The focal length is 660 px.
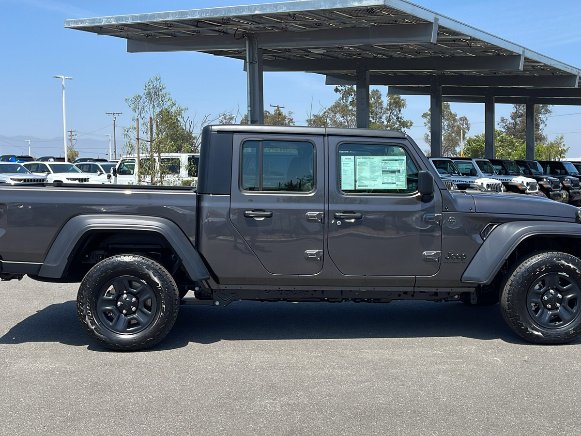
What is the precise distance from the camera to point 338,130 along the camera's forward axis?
599 cm

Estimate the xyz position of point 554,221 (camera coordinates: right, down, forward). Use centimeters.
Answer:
(242, 3, 603)

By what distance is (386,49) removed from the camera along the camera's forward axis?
2446 centimetres

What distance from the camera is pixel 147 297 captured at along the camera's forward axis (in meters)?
5.84

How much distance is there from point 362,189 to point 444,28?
15632 mm

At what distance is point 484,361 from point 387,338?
100cm

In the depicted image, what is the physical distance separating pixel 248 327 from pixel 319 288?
1091 millimetres

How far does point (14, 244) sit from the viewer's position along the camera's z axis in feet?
19.1

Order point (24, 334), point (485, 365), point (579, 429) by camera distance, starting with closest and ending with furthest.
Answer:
point (579, 429) < point (485, 365) < point (24, 334)

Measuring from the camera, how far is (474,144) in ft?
204

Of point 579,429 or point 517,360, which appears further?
point 517,360

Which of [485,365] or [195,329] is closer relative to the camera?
[485,365]

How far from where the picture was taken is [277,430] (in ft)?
13.5

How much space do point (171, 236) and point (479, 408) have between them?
9.39 feet

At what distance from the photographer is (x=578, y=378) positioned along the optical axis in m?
5.06

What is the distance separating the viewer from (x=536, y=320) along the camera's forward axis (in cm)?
594

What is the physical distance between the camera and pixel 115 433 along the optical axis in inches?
161

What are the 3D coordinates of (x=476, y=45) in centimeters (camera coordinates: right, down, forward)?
(649, -601, 2293)

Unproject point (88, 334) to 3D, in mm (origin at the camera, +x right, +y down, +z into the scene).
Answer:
(-1754, 1015, 5767)

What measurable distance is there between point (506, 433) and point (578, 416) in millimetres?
614

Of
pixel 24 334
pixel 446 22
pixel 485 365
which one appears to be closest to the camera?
pixel 485 365

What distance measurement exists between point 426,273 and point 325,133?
1.56 metres
